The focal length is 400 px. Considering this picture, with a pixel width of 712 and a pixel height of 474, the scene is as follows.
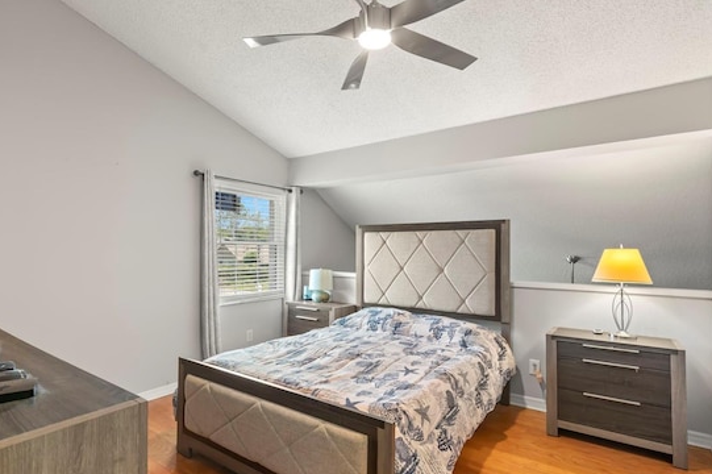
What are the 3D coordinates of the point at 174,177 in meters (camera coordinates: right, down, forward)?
(-1.71, -0.56, 3.74)

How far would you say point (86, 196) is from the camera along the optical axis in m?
3.16

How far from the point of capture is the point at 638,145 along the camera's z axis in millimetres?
2994

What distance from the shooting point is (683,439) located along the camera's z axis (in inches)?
99.2

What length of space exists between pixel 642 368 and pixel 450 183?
2.37 metres

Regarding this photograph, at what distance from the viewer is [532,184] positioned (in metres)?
3.90

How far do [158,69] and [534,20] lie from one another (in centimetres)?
313

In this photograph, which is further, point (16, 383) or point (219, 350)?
point (219, 350)

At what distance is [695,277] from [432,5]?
160 inches

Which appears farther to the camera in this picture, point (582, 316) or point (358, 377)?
point (582, 316)

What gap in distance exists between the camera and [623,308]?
3.06 meters

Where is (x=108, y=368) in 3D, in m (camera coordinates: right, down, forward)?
(-2.06, 1.09, 3.24)

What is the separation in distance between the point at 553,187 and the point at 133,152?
12.6 ft

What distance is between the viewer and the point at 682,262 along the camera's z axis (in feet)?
13.1

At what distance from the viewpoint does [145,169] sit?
11.6ft

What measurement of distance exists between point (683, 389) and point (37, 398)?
3311mm

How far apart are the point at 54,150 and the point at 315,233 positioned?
3031mm

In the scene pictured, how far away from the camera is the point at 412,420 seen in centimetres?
191

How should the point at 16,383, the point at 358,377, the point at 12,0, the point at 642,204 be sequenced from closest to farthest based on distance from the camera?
1. the point at 16,383
2. the point at 358,377
3. the point at 12,0
4. the point at 642,204

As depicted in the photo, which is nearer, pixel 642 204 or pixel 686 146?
pixel 686 146

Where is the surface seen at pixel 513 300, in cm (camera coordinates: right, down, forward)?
(142, 58, 359)

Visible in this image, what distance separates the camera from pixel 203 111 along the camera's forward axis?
13.2 feet

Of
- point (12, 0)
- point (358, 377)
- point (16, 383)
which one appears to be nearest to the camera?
point (16, 383)
